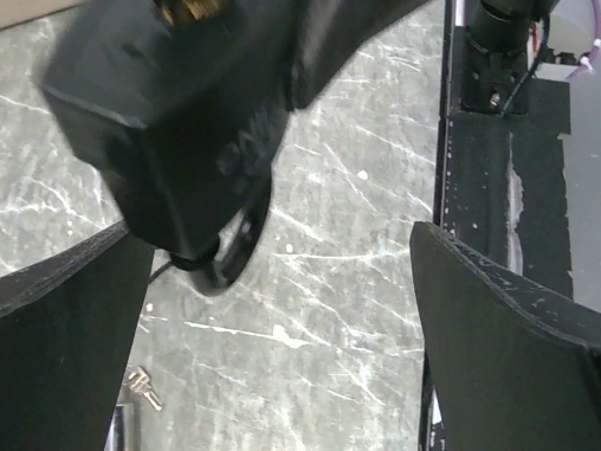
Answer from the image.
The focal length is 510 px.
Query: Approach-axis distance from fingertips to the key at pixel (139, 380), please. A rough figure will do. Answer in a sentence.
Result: The forward offset of the key at pixel (139, 380) from the gripper's fingertips along the approach axis is 0.06 m.
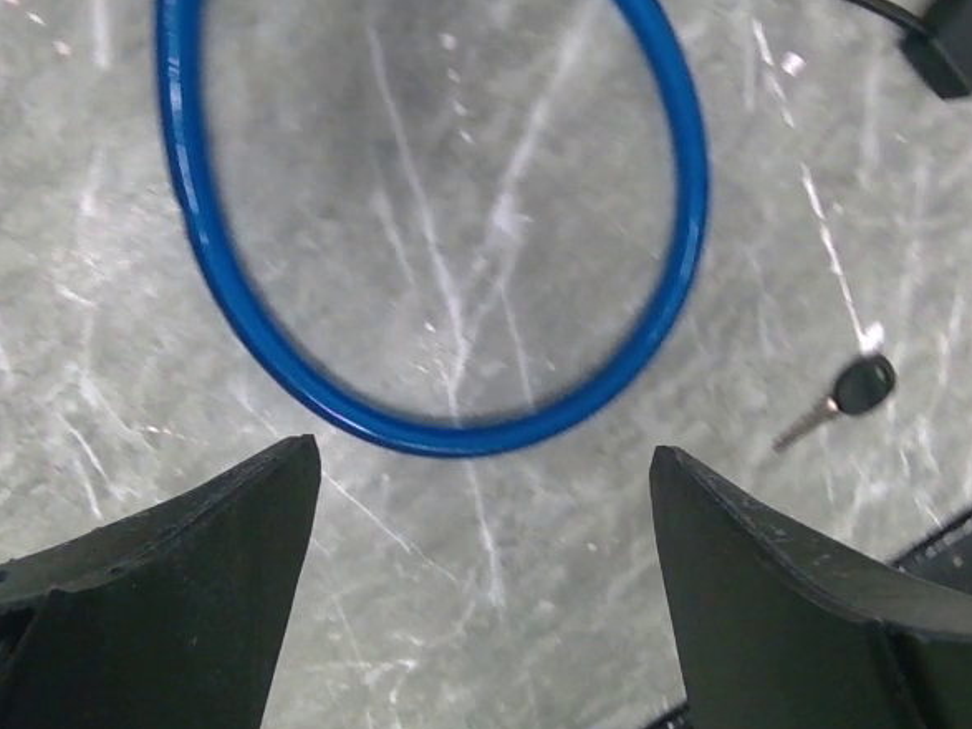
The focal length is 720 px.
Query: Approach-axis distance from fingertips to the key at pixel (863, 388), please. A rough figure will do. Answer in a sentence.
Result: The forward offset of the key at pixel (863, 388) from the gripper's fingertips along the approach axis is 0.12 m.
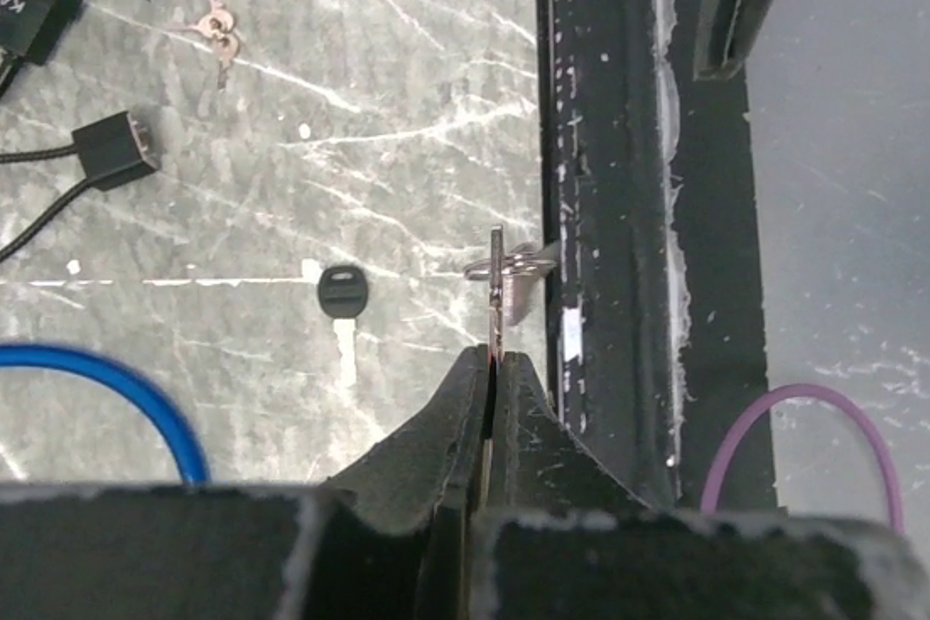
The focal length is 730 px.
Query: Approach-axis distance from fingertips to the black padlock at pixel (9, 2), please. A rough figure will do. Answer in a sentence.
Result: The forward offset of the black padlock at pixel (9, 2) from the gripper's fingertips along the approach axis is 0.27 m.
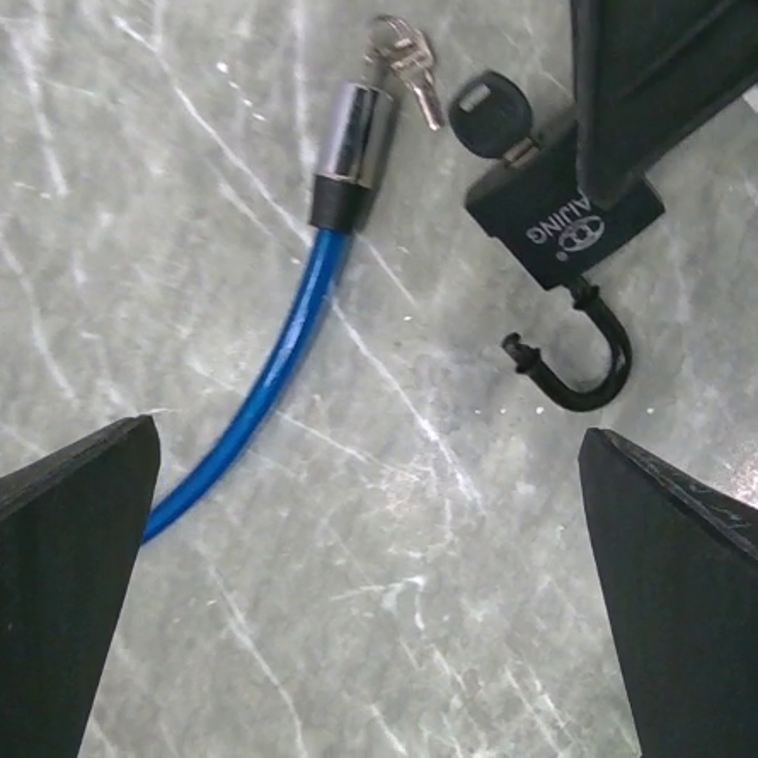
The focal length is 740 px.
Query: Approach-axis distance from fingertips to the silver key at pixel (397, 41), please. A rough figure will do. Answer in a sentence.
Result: The forward offset of the silver key at pixel (397, 41) from the gripper's fingertips along the approach axis is 0.22 m.
